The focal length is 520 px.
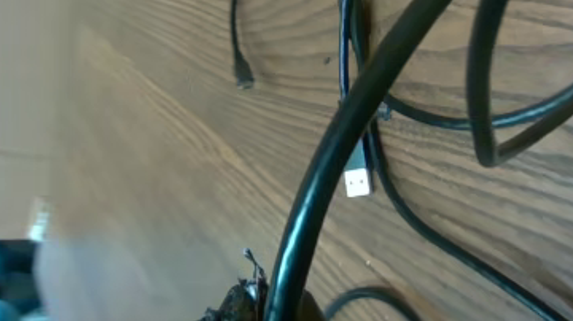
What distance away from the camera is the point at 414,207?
9.34 inches

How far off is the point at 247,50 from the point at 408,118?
0.522 ft

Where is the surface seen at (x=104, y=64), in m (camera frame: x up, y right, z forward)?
(0.122, -0.231, 0.644)

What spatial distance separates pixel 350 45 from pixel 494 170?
0.104m

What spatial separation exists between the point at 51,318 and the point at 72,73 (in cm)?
36.2

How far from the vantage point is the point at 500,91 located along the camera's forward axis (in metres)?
0.204

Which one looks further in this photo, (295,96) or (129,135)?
(129,135)

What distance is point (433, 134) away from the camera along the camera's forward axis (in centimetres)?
22.9

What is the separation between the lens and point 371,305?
0.255 meters

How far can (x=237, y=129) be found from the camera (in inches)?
14.42

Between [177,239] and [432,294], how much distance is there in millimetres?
259

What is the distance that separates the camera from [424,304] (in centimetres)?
23.0

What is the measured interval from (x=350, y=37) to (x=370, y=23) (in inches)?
0.49

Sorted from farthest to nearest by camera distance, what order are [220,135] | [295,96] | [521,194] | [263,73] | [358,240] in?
[220,135] → [263,73] → [295,96] → [358,240] → [521,194]

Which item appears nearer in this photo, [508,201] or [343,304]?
[508,201]

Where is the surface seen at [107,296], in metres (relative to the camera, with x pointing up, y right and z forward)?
(-0.147, -0.194, 0.568)

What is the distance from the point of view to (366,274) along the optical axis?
0.848ft

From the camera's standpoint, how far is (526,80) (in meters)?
0.196

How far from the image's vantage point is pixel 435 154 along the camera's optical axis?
0.749 ft

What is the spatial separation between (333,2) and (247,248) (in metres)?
0.167

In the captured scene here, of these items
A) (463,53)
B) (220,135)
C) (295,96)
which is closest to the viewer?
(463,53)

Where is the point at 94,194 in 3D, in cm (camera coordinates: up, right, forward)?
(-4.1, -23.5, 63.3)
